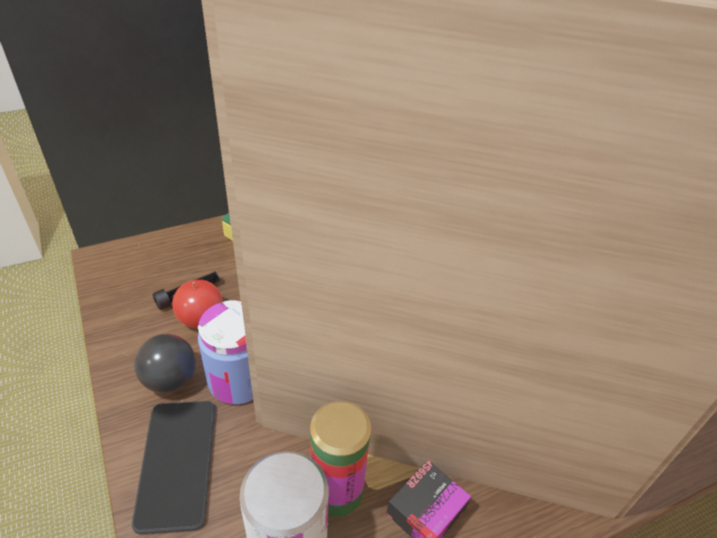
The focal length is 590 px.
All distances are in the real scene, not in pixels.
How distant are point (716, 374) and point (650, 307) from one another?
0.277ft

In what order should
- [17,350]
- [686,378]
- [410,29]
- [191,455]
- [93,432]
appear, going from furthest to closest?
1. [17,350]
2. [93,432]
3. [191,455]
4. [686,378]
5. [410,29]

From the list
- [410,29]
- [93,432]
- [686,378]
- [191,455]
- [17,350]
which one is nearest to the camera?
[410,29]

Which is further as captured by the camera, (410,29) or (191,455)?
(191,455)

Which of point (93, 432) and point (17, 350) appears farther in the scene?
point (17, 350)

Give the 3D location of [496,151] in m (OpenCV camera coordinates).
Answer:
(0.082, -0.070, 0.355)

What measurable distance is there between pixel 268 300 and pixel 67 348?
3.878ft

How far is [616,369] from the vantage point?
456 mm

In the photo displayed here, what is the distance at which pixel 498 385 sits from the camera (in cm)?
50.5

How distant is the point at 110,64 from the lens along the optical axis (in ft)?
2.861

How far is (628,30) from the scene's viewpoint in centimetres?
29.2

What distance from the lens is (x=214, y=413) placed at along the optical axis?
2.178 ft

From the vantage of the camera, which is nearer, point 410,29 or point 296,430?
point 410,29

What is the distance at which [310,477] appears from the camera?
505 millimetres

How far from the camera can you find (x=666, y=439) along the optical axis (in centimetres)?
49.9

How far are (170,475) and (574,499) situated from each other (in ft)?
1.344

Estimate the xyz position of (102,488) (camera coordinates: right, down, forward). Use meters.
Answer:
(-0.532, 0.455, 1.233)

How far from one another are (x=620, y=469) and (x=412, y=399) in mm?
200

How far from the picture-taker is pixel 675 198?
347 millimetres

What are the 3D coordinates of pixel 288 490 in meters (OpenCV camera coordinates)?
(-0.059, 0.185, 0.496)

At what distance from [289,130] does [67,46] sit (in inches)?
24.41

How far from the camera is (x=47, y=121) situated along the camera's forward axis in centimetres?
88.9

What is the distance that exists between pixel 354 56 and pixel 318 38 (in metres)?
0.023
